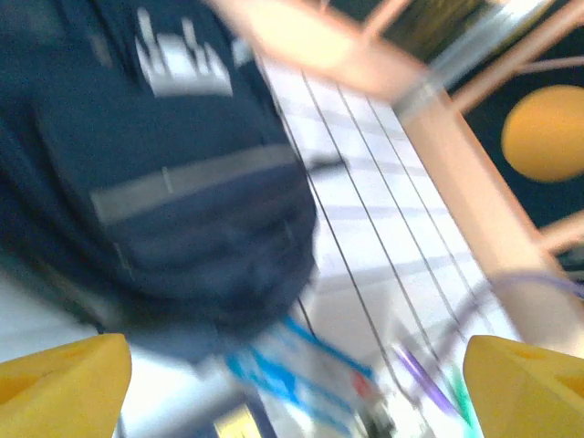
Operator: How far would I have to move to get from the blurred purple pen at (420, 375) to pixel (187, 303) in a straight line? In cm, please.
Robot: 33.0
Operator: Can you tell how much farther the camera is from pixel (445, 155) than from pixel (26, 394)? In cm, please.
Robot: 77.5
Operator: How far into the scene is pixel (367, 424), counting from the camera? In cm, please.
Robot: 24.7
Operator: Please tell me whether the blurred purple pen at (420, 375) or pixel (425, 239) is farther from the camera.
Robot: pixel (425, 239)
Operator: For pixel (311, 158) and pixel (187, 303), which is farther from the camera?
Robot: pixel (311, 158)
